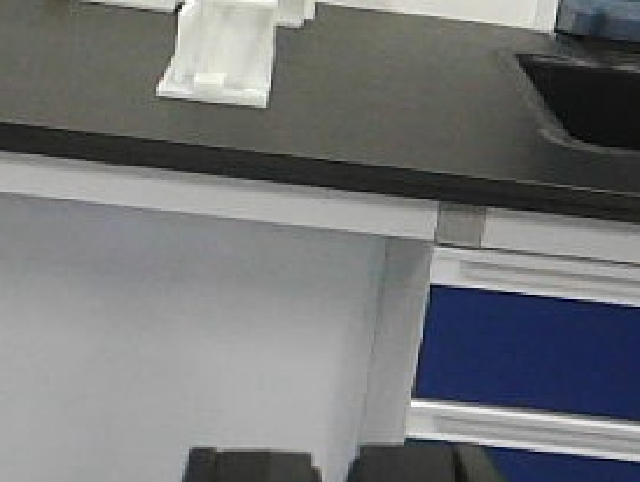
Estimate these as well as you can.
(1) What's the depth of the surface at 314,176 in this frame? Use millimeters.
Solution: 911 mm
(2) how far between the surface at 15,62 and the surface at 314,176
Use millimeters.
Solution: 343 mm
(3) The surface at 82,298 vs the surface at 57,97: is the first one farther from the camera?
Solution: yes
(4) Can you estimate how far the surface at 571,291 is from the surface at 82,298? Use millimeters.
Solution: 607 mm
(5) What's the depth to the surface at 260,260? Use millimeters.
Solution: 1312 mm
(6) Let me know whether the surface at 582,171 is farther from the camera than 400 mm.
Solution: yes
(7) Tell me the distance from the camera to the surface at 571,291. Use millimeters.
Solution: 959 mm
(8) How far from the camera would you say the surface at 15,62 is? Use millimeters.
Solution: 1078 mm
